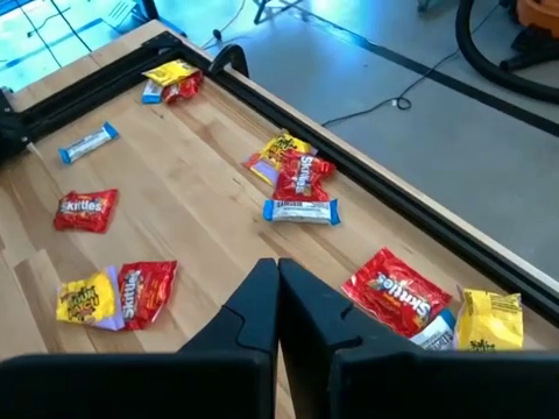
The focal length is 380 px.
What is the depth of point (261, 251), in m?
0.445
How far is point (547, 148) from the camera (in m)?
1.505
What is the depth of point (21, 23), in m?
2.874
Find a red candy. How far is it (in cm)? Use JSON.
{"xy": [398, 297], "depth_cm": 37.9}
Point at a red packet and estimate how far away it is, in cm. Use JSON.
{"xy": [146, 277], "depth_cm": 44.1}
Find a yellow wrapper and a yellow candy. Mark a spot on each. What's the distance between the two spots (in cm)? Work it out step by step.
Yellow wrapper: pixel (489, 319), depth ≈ 34.2 cm
Yellow candy: pixel (86, 302), depth ≈ 42.8 cm
Gap across the image ≈ 40.3 cm
Depth gap = 42.8 - 34.2 = 8.6 cm
Total distance = √(gap across the image² + depth gap²) = √(40.3² + 8.6²) = 41.2 cm
